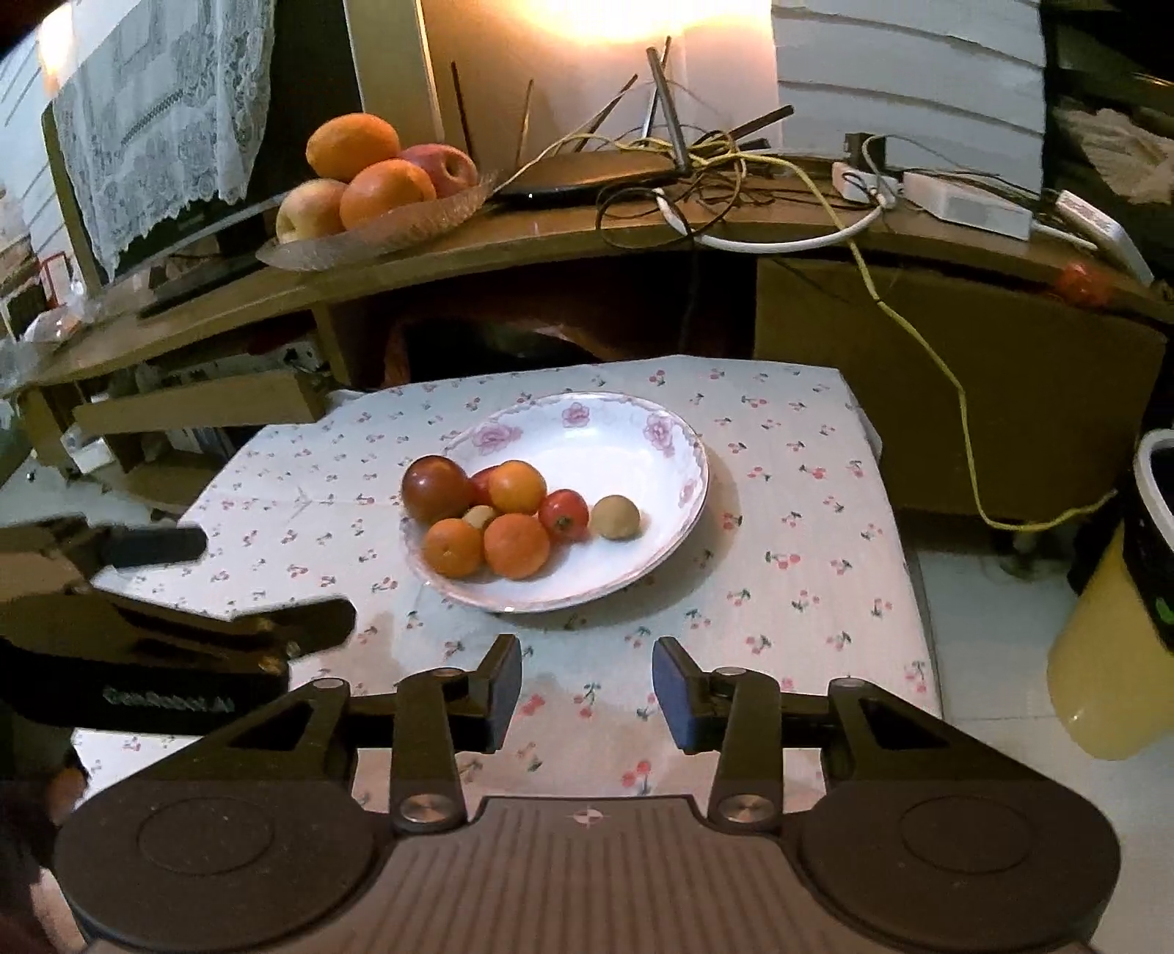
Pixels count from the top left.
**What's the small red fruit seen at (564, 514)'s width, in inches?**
approximately 1.1 inches

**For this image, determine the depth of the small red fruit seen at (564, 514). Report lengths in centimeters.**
approximately 30.1 centimeters

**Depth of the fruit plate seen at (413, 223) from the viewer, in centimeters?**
approximately 38.5 centimeters

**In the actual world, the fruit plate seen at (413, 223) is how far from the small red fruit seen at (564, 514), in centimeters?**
approximately 28.6 centimeters

